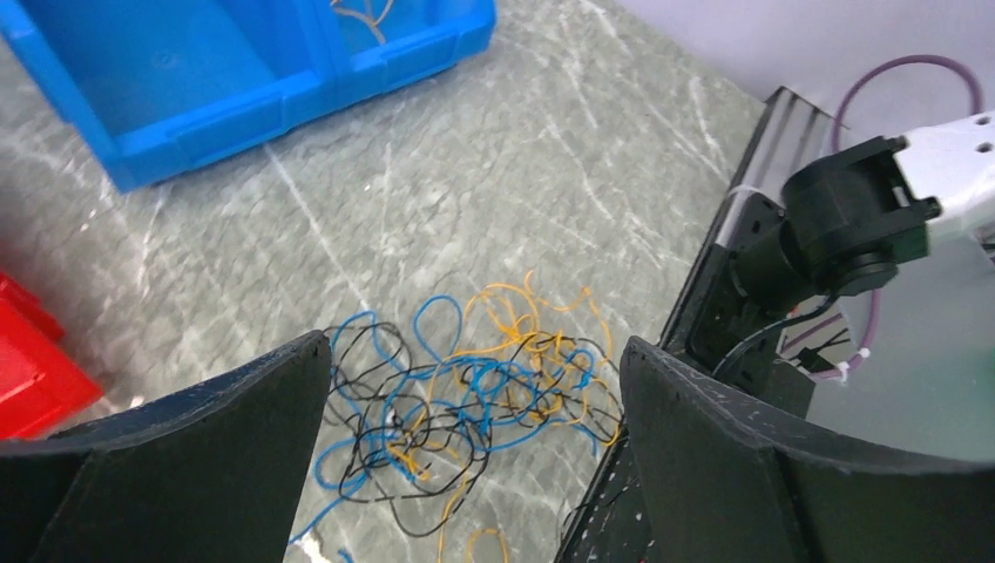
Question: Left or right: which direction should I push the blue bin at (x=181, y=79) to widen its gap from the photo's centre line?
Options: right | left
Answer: left

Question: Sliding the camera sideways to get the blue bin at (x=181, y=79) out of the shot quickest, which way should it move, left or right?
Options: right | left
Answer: right

